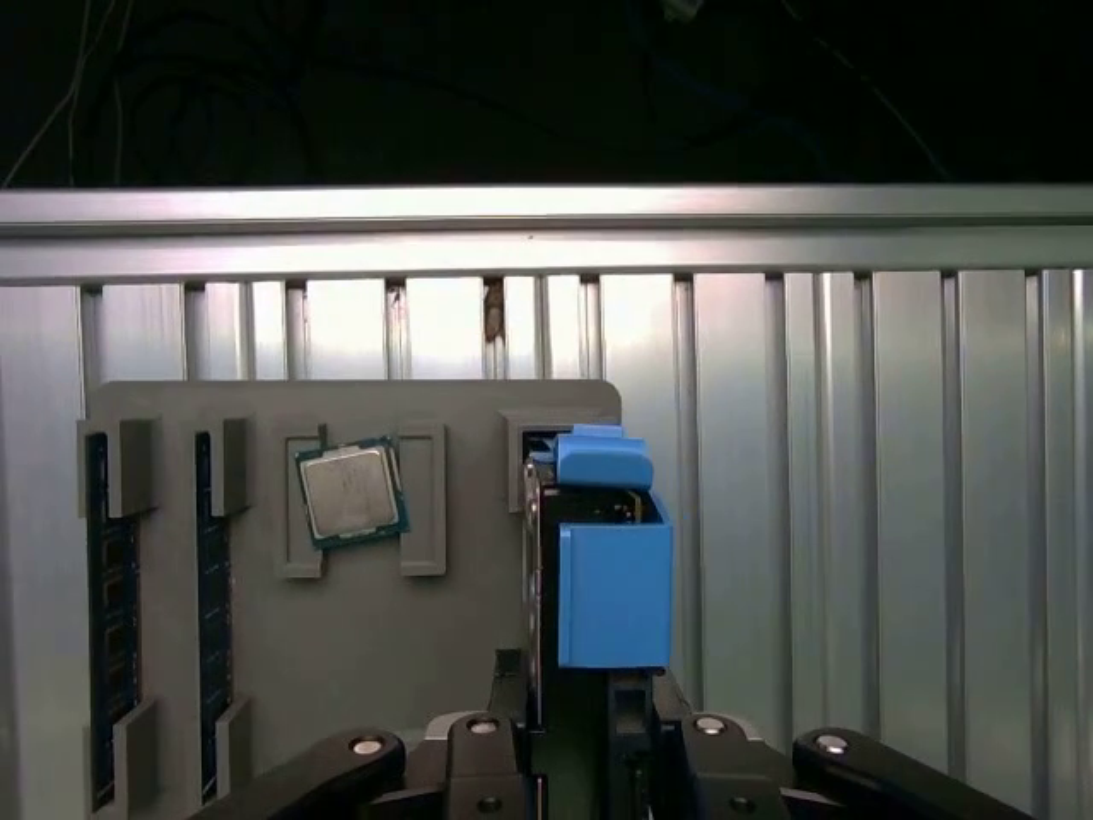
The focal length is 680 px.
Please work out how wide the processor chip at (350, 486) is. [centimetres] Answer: ~3.5cm
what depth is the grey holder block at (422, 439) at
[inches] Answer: ~10.5in
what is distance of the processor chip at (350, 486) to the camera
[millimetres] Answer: ~255mm
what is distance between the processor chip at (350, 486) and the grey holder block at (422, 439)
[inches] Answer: ~1.3in
